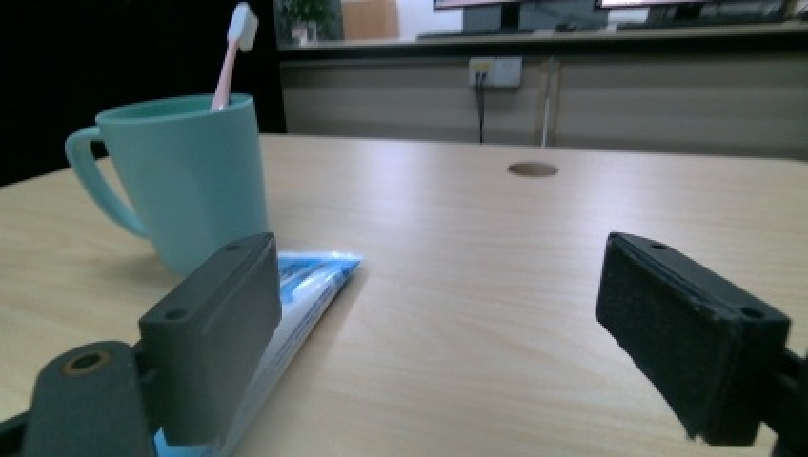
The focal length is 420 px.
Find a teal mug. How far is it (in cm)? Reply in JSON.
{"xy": [183, 147], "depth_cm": 22.0}
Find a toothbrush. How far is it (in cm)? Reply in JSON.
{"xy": [242, 29], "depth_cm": 28.6}
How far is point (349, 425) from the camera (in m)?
0.158
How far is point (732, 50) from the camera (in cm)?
86.8
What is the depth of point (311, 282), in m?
0.215
